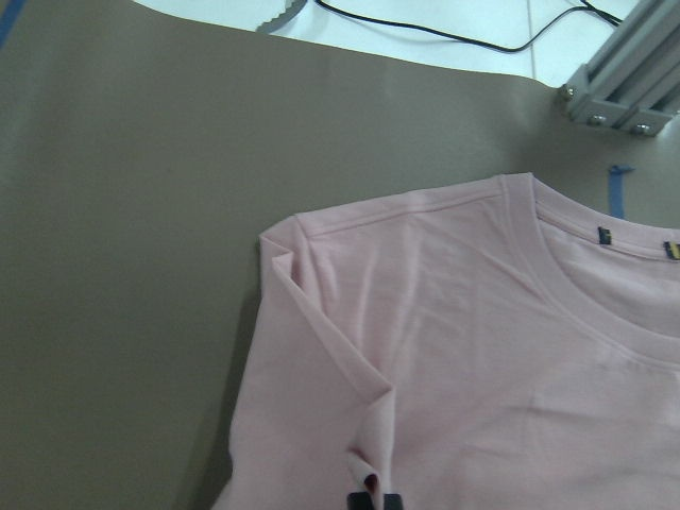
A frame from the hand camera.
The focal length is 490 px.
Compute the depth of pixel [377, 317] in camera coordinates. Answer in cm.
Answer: The camera is 26.8 centimeters from pixel [377, 317].
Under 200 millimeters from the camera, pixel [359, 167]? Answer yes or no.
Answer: no
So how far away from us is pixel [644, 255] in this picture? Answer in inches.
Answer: 12.2 inches from the camera.
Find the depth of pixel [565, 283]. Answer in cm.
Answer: I'd say 29.5 centimeters.
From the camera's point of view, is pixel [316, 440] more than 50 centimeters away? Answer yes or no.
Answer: no
